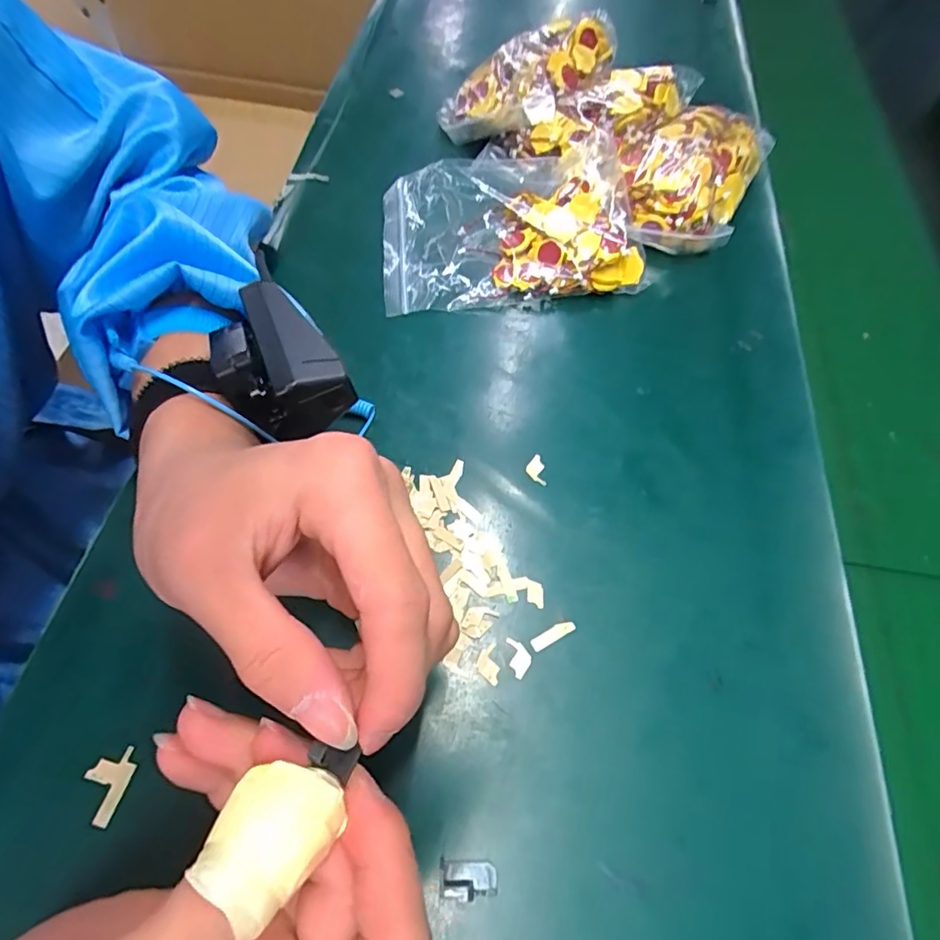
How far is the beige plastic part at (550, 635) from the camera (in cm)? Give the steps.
Edges: (532, 648), (573, 622)
True span: about 2.2 cm
Span in pixels = sqrt((573 - 532)^2 + (648 - 622)^2) = 49 px
Focal length: about 540 px
Distance from the camera = focal length * true span / span in pixels = 540 * 2.2 / 49 = 24.2 cm
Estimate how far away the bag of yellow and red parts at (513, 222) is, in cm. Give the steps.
Edges: (381, 238), (627, 209)
True span: about 16.4 cm
Span in pixels = sqrt((627 - 381)^2 + (238 - 209)^2) = 248 px
Distance from the camera = focal length * true span / span in pixels = 540 * 16.4 / 248 = 35.7 cm
